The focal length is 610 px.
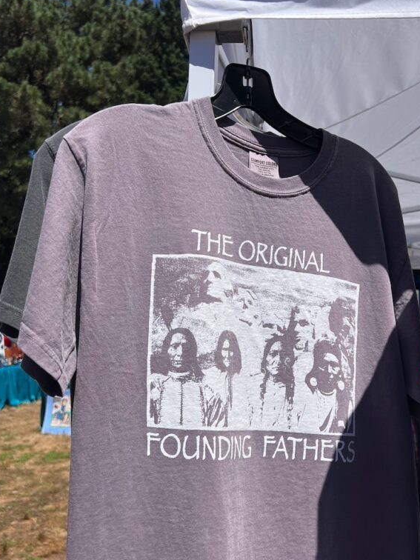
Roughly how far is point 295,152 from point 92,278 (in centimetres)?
53

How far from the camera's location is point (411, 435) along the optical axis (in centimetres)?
123

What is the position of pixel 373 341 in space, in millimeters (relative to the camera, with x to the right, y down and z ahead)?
(337, 127, 1253)

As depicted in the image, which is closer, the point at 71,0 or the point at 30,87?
the point at 30,87

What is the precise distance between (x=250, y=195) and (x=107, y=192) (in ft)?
0.92

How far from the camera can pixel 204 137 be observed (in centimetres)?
123

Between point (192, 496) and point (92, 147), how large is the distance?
0.66 meters

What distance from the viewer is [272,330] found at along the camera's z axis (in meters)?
1.21

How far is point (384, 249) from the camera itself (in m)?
1.30

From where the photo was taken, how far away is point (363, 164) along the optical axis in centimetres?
132

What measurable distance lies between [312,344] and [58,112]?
1883 cm

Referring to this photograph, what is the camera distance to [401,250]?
132 cm

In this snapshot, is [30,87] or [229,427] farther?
[30,87]

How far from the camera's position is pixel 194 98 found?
4.40ft

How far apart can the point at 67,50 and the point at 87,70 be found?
3.69ft

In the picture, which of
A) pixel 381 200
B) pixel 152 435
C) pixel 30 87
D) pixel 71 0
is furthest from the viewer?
pixel 71 0

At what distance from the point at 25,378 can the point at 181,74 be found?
1383cm

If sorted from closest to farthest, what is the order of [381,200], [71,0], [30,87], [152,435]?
[152,435] < [381,200] < [30,87] < [71,0]

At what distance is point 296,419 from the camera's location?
1188 mm

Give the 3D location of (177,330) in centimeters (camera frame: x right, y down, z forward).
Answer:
(-6, 9, 113)

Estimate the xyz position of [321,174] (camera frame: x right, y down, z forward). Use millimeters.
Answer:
(231, -217, 1279)

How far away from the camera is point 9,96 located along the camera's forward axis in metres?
18.0

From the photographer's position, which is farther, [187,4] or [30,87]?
[30,87]
